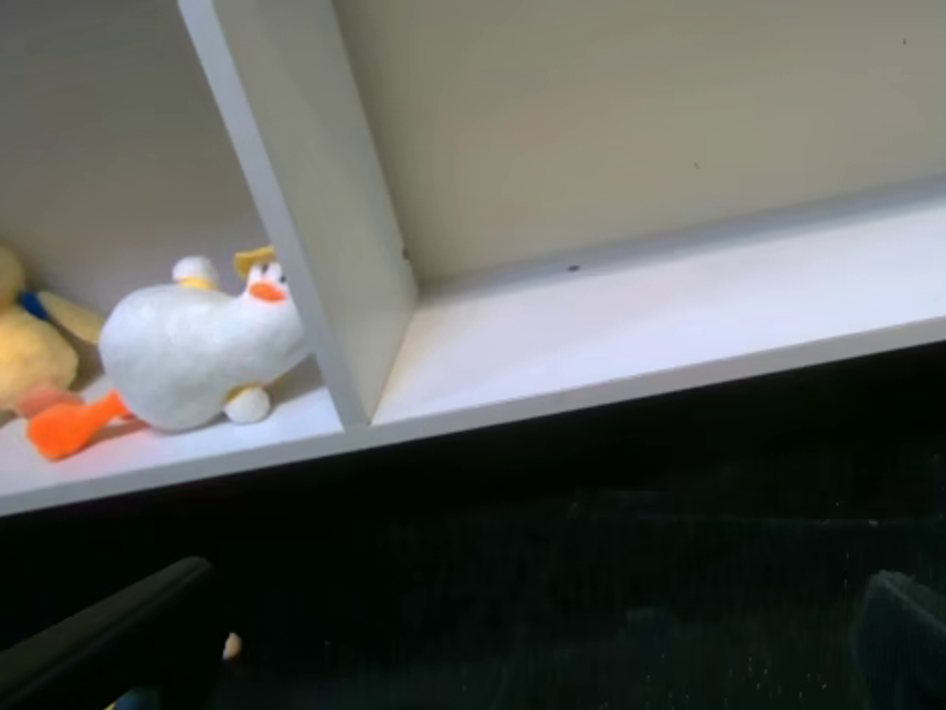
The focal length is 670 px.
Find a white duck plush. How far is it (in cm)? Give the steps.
Pixel: (199, 345)
Opposite edges: (148, 288), (175, 431)
Apparent span = √((175 - 148)² + (431 - 288)²) = 146 px
True span ≈ 7.6 cm
Distance from the camera = focal length · true span / apparent span = 670 · 7.6 / 146 = 34.9 cm
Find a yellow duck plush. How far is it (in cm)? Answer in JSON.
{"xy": [9, 356], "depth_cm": 40.4}
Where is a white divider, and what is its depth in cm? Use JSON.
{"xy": [271, 47], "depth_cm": 28.7}
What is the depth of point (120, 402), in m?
0.373
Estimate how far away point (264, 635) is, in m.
0.339
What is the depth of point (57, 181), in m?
0.429
